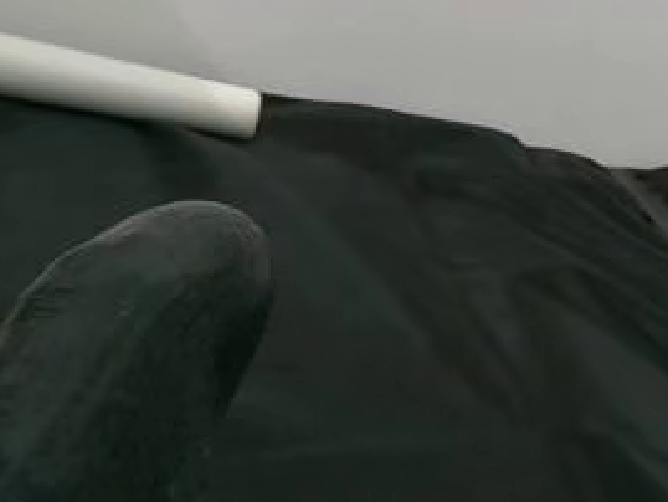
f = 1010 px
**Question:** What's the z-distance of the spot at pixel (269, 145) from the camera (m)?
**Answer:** The camera is 0.516 m from the spot at pixel (269, 145).

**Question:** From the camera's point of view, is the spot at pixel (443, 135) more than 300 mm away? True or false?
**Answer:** true

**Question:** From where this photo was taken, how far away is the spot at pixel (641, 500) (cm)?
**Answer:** Estimated at 33.2 cm.

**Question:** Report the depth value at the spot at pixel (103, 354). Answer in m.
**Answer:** It's 0.070 m away.

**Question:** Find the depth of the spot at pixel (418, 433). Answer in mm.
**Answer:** Maybe 337 mm.

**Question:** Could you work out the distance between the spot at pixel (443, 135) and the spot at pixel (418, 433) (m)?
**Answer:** Estimated: 0.264 m.

